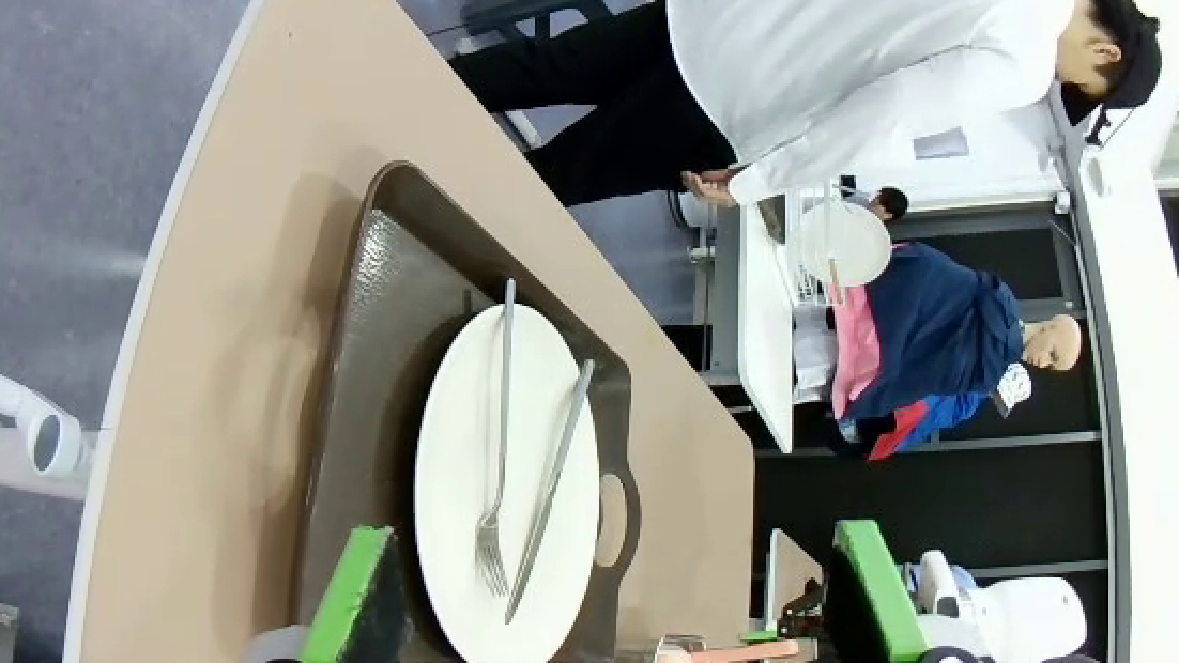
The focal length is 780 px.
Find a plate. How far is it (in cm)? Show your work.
Pixel: (844, 232)
Opposite edges: (801, 242), (889, 242)
Apparent size = 889 − 801 = 88 px
True size ≈ 23.7 cm
Distance = focal length × true size / apparent size = 780 × 23.7 / 88 = 210.1 cm
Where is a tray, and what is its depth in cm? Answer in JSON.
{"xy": [424, 268], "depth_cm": 46.4}
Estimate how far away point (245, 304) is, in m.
0.333
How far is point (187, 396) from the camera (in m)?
0.297
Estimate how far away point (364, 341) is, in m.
0.407
